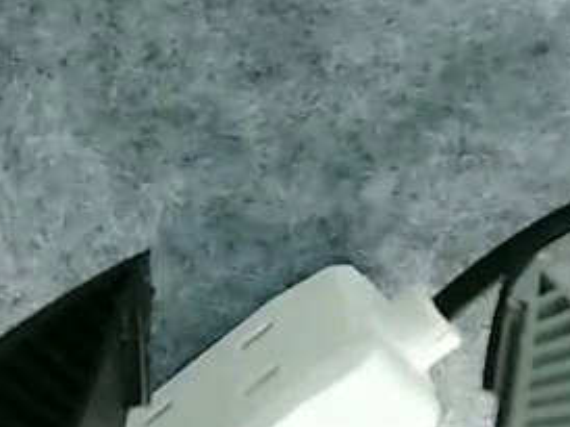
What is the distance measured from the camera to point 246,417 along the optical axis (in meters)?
0.129

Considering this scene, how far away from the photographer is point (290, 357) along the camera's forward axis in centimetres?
13.1

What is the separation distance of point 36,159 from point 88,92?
13 millimetres

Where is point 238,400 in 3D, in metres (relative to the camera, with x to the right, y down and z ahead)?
(-0.007, 0.026, 0.133)

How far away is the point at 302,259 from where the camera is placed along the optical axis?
0.147m

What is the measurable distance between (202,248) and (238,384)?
0.070 ft

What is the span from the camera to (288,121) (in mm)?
136

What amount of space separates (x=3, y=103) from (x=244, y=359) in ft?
0.169

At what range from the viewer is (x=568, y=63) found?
13.5 cm

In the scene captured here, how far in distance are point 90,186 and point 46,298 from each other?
0.021 metres

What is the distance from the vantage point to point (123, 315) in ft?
0.389

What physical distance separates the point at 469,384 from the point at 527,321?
0.160ft

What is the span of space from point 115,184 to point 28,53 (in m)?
0.023

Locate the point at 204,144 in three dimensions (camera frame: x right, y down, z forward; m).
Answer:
(-0.012, -0.010, 0.136)

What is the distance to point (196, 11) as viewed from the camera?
127 mm

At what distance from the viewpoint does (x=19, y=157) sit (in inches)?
5.32

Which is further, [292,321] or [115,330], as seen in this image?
[292,321]

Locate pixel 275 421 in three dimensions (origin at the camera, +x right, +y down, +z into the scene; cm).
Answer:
(-0.1, 2.7, 12.4)

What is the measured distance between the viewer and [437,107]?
13.7cm

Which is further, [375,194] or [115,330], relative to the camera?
[375,194]
